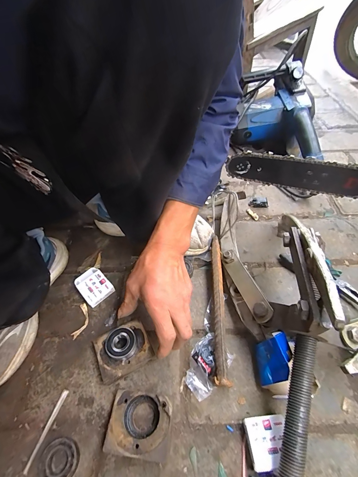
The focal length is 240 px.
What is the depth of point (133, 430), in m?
0.305
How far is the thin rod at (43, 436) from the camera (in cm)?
33.3
